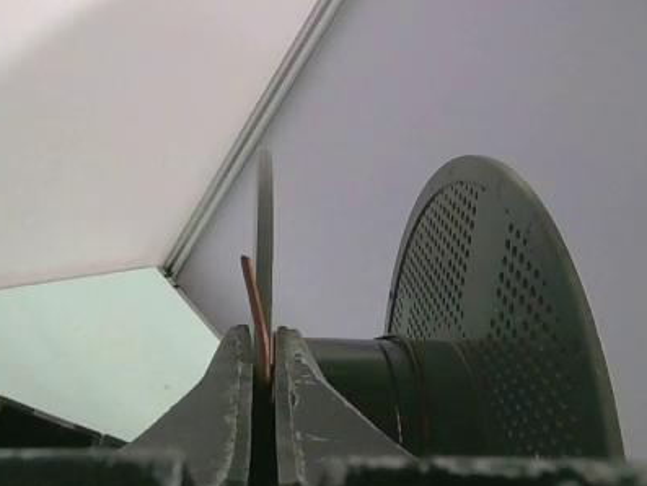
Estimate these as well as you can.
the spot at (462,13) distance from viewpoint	91.3 centimeters
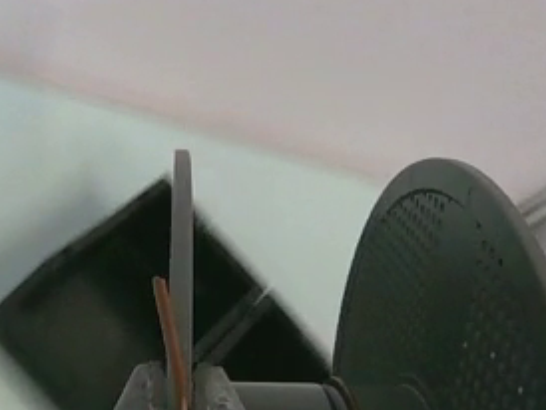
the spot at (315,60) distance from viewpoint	74.7 centimeters
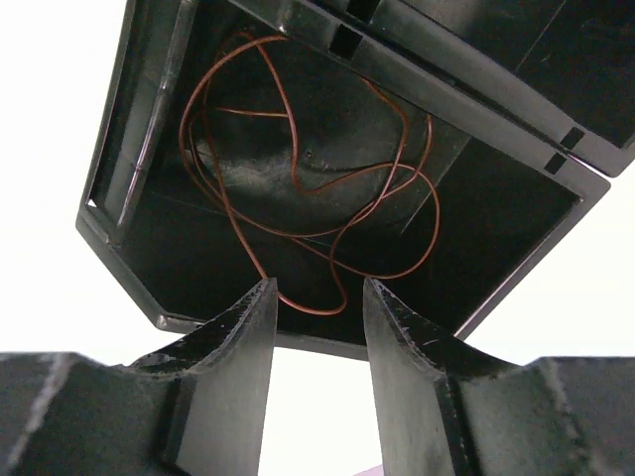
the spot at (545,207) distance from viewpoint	16.0 centimeters
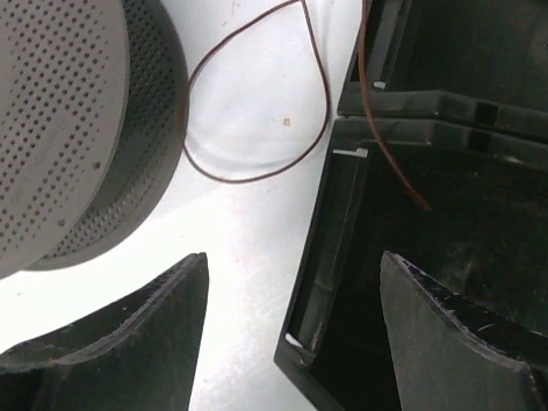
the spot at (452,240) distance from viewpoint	22.3 centimeters
